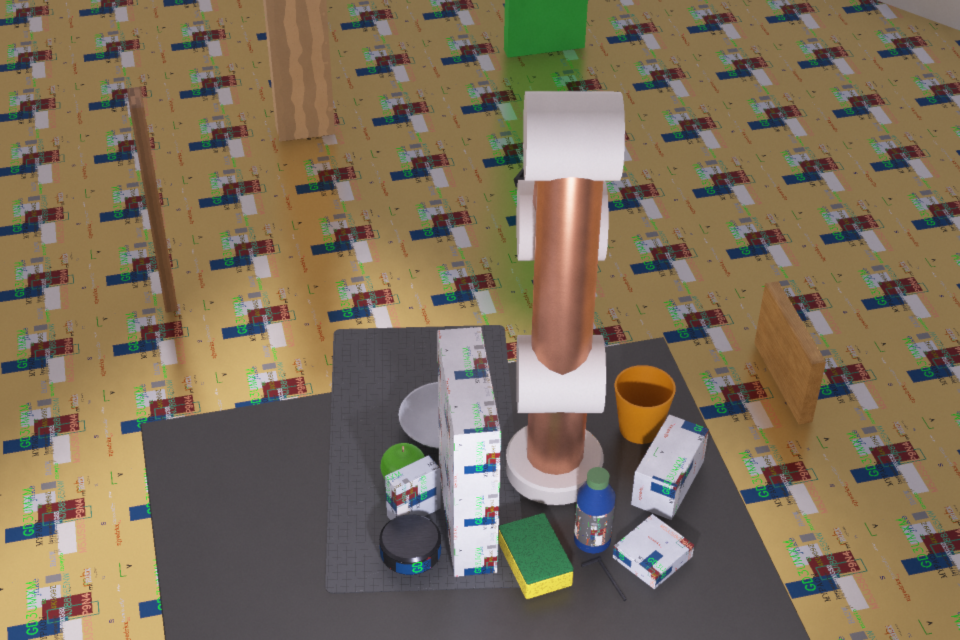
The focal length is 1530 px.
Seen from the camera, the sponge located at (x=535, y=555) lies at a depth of 2.1 m.
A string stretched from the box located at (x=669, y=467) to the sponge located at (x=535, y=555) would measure 0.2 m.
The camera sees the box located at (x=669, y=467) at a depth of 2.2 m.
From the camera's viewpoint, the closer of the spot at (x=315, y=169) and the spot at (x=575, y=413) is the spot at (x=575, y=413).
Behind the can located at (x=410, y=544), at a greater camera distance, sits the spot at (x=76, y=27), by 2.8 m.
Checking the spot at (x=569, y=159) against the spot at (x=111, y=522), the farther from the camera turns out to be the spot at (x=111, y=522).
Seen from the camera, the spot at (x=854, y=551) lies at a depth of 3.3 m.
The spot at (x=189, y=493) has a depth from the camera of 2.2 m.
